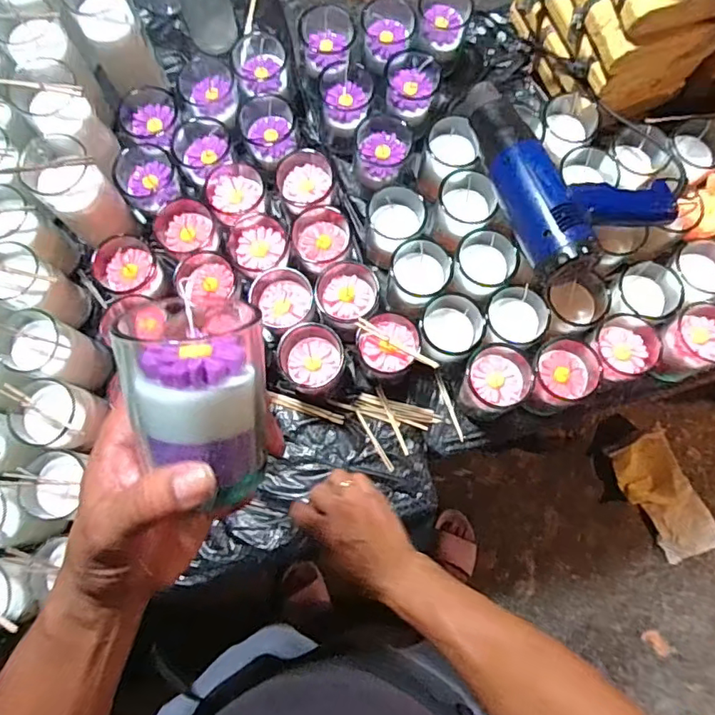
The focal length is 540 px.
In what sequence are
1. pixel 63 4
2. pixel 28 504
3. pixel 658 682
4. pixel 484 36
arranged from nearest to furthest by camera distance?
1. pixel 28 504
2. pixel 63 4
3. pixel 484 36
4. pixel 658 682

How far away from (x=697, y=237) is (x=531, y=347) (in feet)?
0.93

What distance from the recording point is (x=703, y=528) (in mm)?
1290

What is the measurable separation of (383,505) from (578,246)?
1.050 feet

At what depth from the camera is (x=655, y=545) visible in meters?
1.28

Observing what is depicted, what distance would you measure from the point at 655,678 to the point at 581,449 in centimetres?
51.6

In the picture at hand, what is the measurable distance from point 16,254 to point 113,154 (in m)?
0.16

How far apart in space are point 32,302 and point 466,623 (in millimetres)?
523

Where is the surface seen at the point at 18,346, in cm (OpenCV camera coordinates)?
(-34.5, -1.1, 55.6)

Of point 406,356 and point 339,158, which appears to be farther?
point 339,158

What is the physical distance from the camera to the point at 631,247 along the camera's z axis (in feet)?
2.15

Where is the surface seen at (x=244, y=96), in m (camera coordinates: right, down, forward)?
(-0.143, -0.331, 0.690)

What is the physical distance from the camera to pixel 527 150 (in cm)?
57.0

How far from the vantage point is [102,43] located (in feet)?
2.15

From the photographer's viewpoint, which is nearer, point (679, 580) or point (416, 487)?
point (416, 487)

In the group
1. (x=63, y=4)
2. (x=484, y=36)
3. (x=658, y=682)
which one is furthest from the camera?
(x=658, y=682)

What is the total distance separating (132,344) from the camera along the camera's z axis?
0.26 m

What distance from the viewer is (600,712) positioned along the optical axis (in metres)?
0.36

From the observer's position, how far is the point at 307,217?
0.64 metres

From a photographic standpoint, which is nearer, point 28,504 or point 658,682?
point 28,504

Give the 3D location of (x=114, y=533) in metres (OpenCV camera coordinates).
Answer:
(-0.114, 0.082, 0.255)

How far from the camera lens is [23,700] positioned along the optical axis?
0.31 metres
